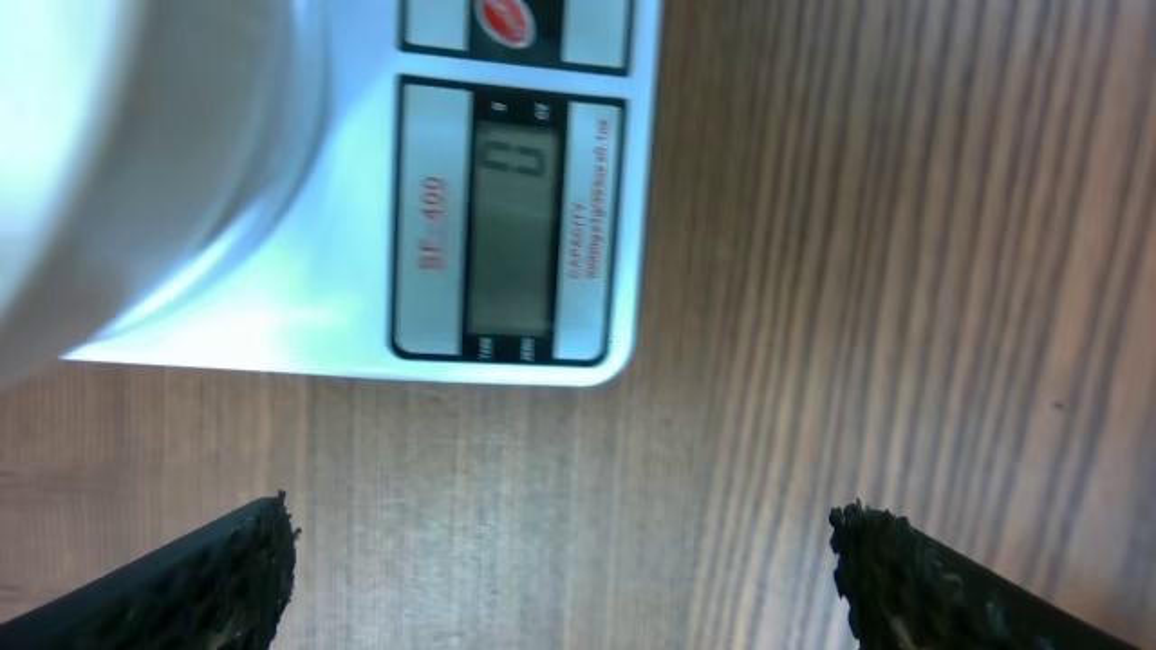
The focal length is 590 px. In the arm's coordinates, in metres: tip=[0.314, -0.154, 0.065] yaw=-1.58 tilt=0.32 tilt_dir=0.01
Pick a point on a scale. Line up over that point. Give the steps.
Scale: pixel (443, 269)
Spot straight below the gripper: (577, 406)
Offset right in the image ≈ -0.033 m
Offset up in the image ≈ 0.040 m
Image right, in the arm's axes = (cos(yaw), sin(yaw)) = (cos(-1.58), sin(-1.58)) = (-0.009, -1.000)
Image up, in the arm's axes = (-sin(yaw), cos(yaw)) = (1.000, -0.009)
Move = offset right × image right + offset up × image up = -0.033 × (-0.009, -1.000) + 0.040 × (1.000, -0.009) = (0.040, 0.033) m
Goal = tip + move = (0.314, -0.154) + (0.040, 0.033) = (0.354, -0.121) m
Distance to move = √(0.040² + 0.033²) = 0.052 m
Lined up before moving (within 0.02 m)? 0.052 ≥ 0.02, so no
